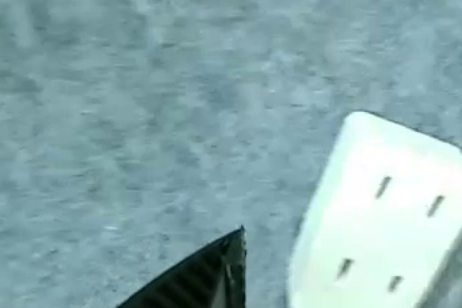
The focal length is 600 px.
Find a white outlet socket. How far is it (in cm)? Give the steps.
Pixel: (385, 224)
Edges: (308, 208), (444, 266)
Span in the image = sqrt((444 - 308)^2 + (266 - 208)^2) = 148 px
Actual span ≈ 3.3 cm
Depth = focal length * actual span / span in the image = 600 * 3.3 / 148 = 13.4 cm
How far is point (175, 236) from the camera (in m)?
0.154
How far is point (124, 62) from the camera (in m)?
0.133
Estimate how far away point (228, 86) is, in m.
0.135
